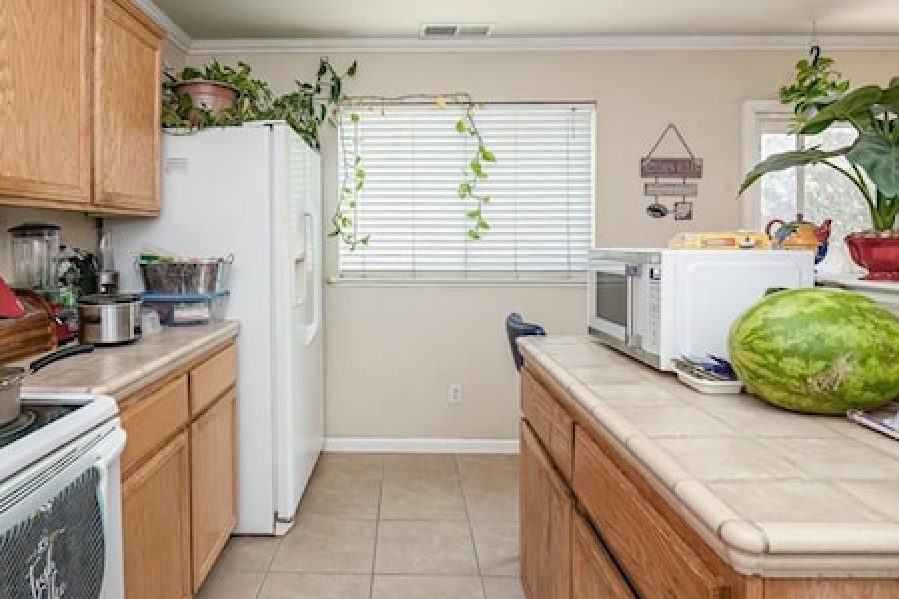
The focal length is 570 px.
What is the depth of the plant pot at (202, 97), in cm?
261.3
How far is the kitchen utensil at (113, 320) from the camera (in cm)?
194.0
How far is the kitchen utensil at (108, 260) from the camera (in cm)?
249.8
